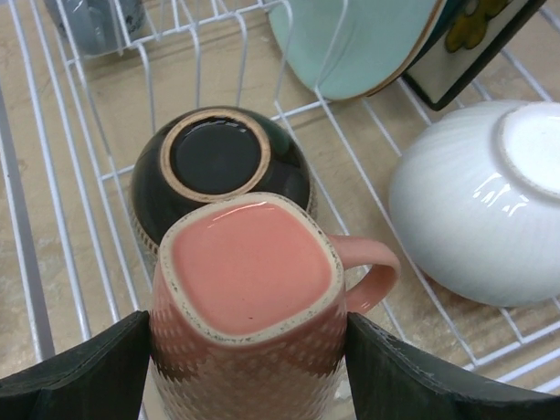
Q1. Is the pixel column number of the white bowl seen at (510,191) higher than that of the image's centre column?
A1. Yes.

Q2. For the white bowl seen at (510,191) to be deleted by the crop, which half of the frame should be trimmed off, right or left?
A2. Right.

